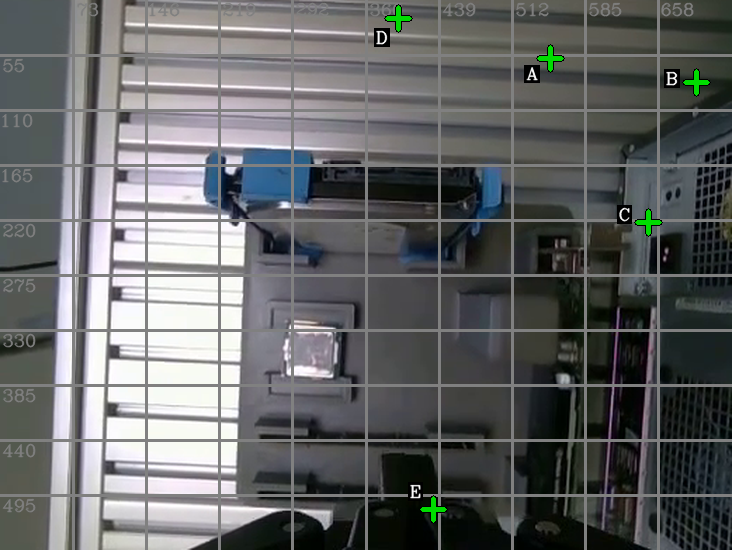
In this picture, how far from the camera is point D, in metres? 0.380 m.
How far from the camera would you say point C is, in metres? 0.357 m.
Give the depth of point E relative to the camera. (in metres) 0.115 m.
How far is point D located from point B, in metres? 0.206 m.
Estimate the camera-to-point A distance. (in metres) 0.378 m.
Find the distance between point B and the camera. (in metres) 0.377 m.
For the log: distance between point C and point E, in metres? 0.306 m.
